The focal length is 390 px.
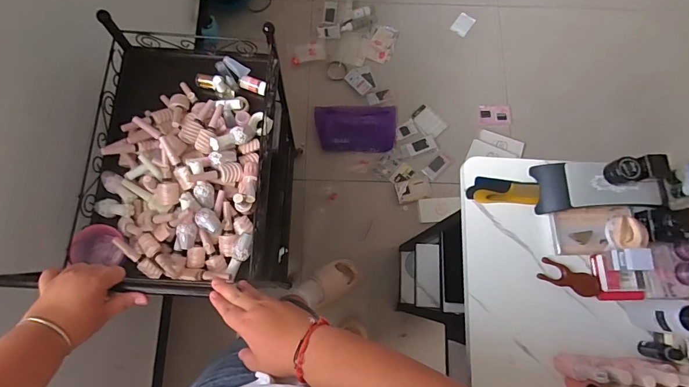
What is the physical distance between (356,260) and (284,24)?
3.168 ft

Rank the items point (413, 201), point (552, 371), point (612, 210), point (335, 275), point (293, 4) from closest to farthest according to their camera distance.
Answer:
1. point (552, 371)
2. point (612, 210)
3. point (335, 275)
4. point (413, 201)
5. point (293, 4)

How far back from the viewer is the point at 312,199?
53.98 inches

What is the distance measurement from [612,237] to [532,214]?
0.122 metres

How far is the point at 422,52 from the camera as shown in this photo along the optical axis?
1573 mm

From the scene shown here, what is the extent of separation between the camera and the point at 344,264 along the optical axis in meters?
1.290

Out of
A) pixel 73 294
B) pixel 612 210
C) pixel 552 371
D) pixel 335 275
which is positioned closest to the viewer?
pixel 73 294

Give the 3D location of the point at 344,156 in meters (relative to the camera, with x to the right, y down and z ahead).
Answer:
(-0.002, -0.133, 1.401)

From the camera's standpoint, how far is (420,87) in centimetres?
154.6

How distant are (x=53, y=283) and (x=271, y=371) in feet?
1.002

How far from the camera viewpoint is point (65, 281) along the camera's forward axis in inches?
19.14

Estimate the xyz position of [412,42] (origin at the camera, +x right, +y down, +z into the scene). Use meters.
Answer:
(0.276, -0.617, 1.575)

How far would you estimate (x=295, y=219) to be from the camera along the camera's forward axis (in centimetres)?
137.2

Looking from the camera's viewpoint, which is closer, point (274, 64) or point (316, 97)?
point (274, 64)

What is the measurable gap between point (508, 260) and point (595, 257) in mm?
138

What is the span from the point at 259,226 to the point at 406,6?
1.294m

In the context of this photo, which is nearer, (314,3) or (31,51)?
(31,51)

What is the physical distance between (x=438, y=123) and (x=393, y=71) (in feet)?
0.936

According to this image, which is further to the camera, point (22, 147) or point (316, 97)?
point (316, 97)

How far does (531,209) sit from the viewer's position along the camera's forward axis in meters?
0.640

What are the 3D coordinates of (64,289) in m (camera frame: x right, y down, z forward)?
(-0.352, 0.121, 0.477)

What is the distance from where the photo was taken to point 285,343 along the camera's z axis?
0.445 meters

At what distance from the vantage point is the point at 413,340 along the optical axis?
129.5cm
